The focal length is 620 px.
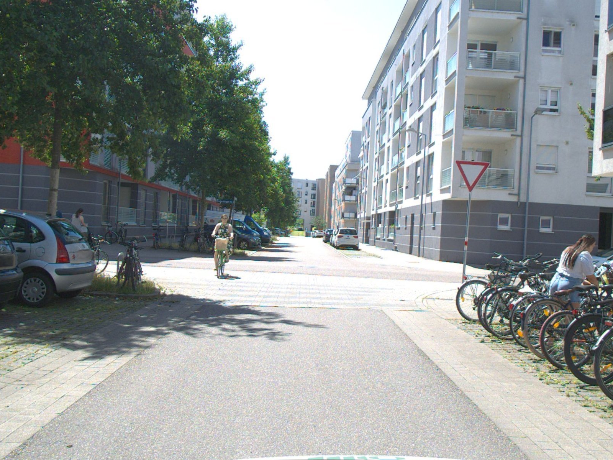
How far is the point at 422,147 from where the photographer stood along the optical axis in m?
38.7

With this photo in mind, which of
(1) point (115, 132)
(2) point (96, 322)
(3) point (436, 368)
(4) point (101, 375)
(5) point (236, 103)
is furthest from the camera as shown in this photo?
(5) point (236, 103)

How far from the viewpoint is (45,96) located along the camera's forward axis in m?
12.7

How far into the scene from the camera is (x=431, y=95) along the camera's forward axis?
3689cm

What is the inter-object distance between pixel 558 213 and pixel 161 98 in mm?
23276

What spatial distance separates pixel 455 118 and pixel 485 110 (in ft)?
5.05

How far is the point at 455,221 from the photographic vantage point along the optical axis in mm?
32082

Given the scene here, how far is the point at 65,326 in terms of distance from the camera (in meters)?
8.98

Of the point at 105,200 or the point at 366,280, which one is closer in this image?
the point at 366,280

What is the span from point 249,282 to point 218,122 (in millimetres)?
16820

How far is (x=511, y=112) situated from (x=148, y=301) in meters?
23.8

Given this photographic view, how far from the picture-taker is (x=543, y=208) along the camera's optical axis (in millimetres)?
30723

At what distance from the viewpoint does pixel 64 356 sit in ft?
23.7

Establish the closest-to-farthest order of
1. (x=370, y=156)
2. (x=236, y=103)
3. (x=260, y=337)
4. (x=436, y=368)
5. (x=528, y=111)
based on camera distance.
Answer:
(x=436, y=368)
(x=260, y=337)
(x=528, y=111)
(x=236, y=103)
(x=370, y=156)

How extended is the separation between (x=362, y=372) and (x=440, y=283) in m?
13.4

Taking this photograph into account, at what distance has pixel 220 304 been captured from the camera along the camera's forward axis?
1234cm

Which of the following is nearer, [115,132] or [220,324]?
[220,324]

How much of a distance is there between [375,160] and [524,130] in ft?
115

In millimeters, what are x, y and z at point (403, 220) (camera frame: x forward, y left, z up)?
(45144, -7101, 649)

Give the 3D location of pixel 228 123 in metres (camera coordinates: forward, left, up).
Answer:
(32.54, 4.08, 5.32)

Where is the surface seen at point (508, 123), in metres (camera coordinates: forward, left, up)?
(31.13, -10.27, 5.18)

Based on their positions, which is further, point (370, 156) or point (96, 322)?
point (370, 156)

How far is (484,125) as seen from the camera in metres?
30.9
